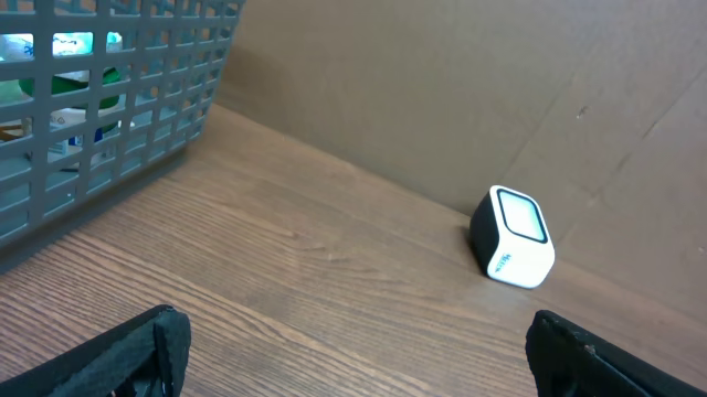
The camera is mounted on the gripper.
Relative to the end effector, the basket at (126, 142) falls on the left.
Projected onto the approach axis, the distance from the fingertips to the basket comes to 7.9 inches.
